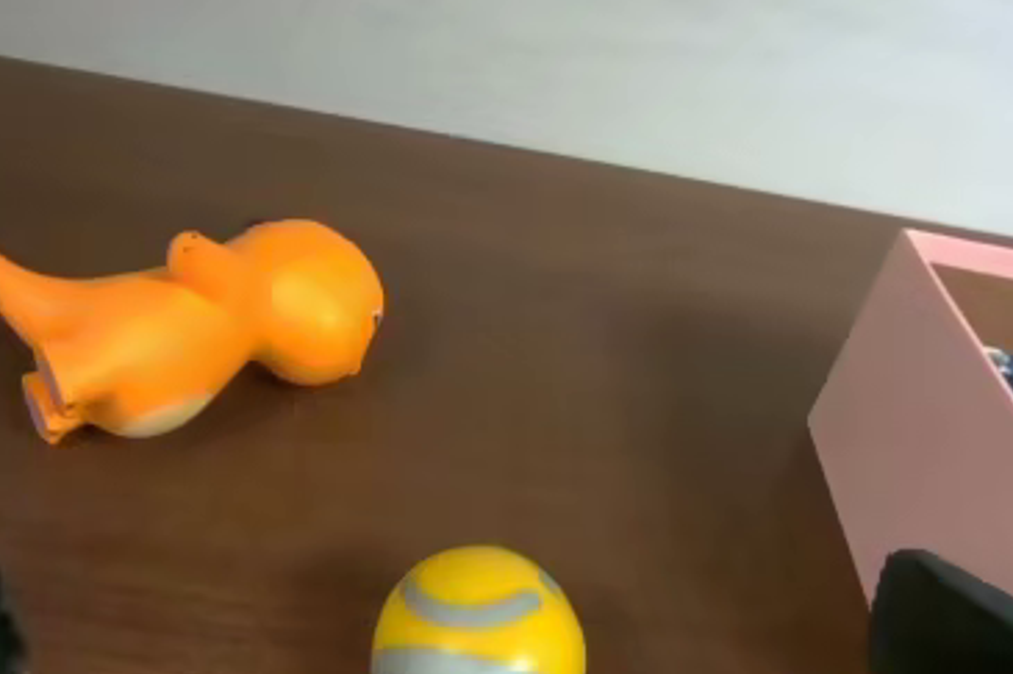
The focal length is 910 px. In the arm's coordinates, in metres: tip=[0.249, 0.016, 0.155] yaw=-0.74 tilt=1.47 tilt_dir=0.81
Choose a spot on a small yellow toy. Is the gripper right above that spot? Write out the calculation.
Small yellow toy: pixel (478, 658)
Spot straight below the gripper: below the image
Gap right in the image ≈ 0.026 m
Gap up in the image ≈ 0.075 m
Image right, in the arm's axes = (cos(yaw), sin(yaw)) = (cos(-0.74), sin(-0.74)) = (0.738, -0.674)
Image up, in the arm's axes = (-sin(yaw), cos(yaw)) = (0.674, 0.738)
Move = gap right × image right + gap up × image up = 0.026 × (0.738, -0.674) + 0.075 × (0.674, 0.738) = (0.070, 0.038) m
Target = tip + move = (0.249, 0.016) + (0.070, 0.038) = (0.319, 0.054) m
Length of the move = √(0.070² + 0.038²) = 0.080 m
Lined up (within 0.02 m)? 0.080 ≥ 0.02, so no
